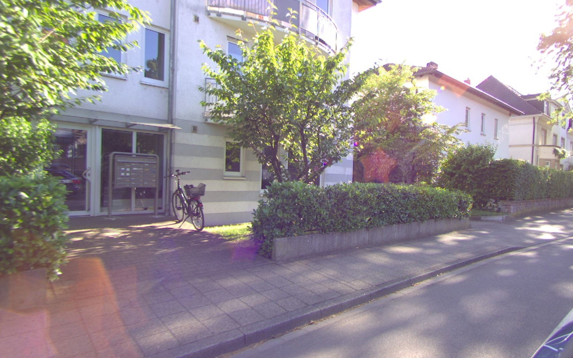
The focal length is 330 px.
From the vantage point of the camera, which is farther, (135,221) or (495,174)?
(495,174)

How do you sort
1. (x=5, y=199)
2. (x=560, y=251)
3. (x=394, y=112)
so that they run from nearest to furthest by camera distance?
(x=5, y=199)
(x=560, y=251)
(x=394, y=112)

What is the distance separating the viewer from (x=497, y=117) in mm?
25036

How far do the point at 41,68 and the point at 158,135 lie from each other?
19.3ft

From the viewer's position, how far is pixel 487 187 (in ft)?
45.5

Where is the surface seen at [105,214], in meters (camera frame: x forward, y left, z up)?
(7.91, 4.32, -0.82)

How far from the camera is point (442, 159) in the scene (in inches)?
679

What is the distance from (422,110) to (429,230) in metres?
8.42

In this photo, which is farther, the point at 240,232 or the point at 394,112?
the point at 394,112

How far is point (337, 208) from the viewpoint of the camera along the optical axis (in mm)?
6210

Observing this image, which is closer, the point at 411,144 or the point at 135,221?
the point at 135,221

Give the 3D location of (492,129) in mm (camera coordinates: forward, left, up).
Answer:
(24449, -15288, 3527)

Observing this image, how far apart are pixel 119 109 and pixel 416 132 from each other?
44.4 ft

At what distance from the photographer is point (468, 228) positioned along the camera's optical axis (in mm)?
9757

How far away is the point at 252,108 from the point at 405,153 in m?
11.5

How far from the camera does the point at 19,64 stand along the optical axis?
11.7 ft

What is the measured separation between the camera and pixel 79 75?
12.1 ft

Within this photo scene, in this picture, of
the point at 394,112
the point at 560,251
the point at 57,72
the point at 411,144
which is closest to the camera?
the point at 57,72

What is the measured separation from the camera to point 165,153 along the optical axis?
8865mm

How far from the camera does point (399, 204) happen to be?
7480 millimetres

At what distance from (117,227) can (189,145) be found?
9.41ft

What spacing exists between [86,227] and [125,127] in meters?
2.76

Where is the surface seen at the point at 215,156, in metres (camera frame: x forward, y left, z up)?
(9.24, 1.99, 0.62)
